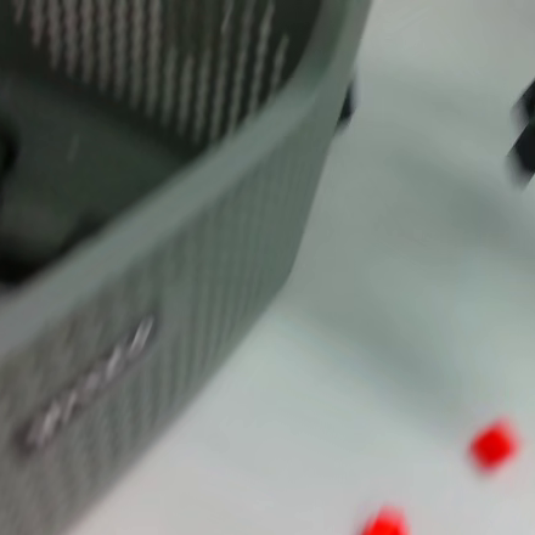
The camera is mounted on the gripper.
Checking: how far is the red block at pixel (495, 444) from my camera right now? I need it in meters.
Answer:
0.334 m.
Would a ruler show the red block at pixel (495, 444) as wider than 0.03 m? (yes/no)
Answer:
No.
